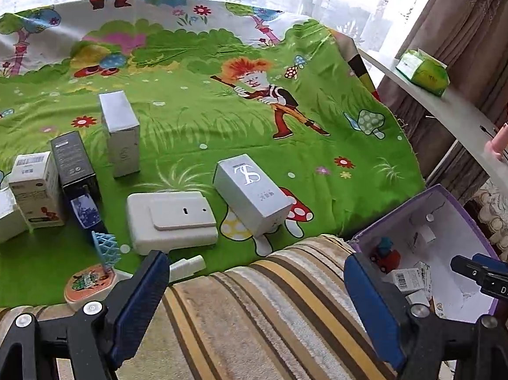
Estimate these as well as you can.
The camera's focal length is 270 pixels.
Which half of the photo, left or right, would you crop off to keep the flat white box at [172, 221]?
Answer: right
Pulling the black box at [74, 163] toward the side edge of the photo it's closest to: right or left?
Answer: left
